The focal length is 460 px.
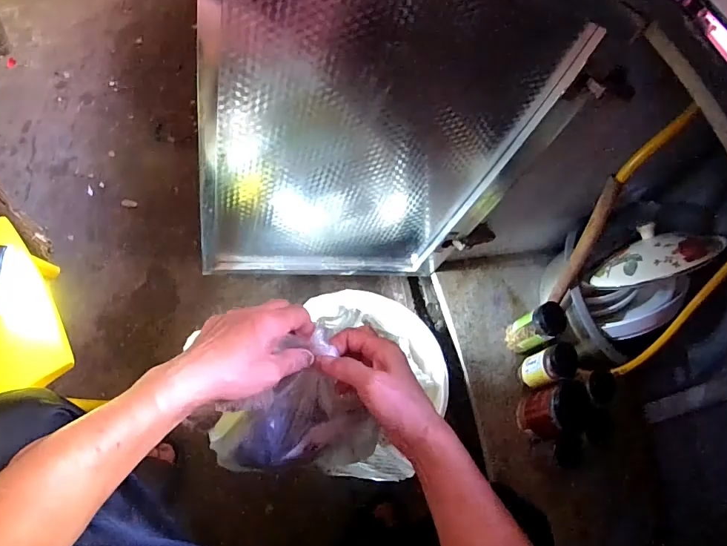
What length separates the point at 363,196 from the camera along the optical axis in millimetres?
839

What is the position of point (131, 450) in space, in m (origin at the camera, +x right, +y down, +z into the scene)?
(-0.161, 0.126, 0.273)

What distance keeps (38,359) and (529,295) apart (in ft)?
2.75

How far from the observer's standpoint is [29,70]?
88.8 centimetres

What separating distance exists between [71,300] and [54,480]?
1.961 ft

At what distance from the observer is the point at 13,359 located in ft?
1.34

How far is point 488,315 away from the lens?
2.676ft

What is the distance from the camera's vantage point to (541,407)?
2.304ft

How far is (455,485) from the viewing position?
339 millimetres

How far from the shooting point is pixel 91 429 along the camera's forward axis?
0.26 metres

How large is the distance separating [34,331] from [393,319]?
55.1cm

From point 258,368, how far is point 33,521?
205mm

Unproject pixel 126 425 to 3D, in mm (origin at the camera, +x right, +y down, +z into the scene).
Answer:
(-162, 105, 271)

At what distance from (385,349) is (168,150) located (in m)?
0.77

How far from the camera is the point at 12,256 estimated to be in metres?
0.47

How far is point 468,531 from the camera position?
0.32 m

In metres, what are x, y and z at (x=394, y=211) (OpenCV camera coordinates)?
(0.061, -0.115, 0.855)
